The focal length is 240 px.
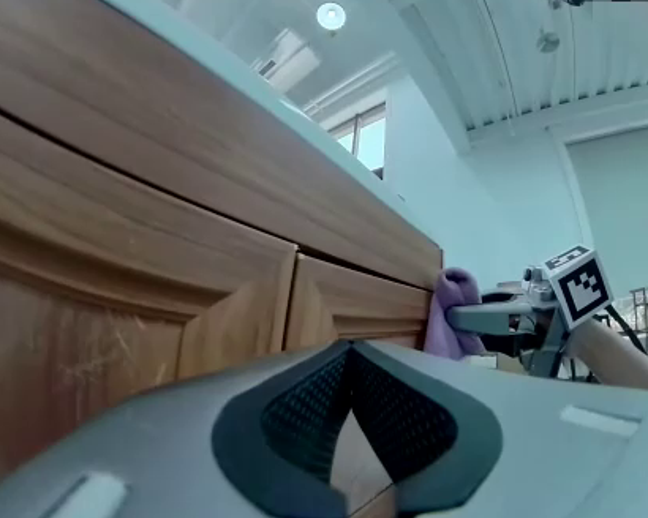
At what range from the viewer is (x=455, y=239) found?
2.538 metres

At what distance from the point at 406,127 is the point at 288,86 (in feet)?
11.229

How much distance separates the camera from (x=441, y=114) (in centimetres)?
206.2

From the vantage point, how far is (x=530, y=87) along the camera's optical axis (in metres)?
1.596

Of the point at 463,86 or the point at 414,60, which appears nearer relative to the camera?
the point at 414,60

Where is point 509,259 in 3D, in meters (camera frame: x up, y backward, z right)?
(-0.063, -2.077, 1.930)

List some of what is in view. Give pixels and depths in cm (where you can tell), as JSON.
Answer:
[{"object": "cabinet", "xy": [84, 255]}, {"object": "cloth", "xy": [448, 335], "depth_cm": 26.8}]

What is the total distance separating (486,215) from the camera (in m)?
2.317

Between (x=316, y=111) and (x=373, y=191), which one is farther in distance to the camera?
(x=316, y=111)

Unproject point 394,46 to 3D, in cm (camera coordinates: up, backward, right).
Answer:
(174.2, -144.2, 54.6)

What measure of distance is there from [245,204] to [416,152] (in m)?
3.699

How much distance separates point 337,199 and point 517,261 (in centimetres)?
270.3

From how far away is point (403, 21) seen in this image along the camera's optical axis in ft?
4.006

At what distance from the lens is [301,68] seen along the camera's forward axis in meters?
4.367

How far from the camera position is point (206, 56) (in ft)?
0.329

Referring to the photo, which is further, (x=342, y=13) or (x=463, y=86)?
(x=342, y=13)

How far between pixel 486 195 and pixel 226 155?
302.4 cm

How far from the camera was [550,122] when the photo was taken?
1.723 metres
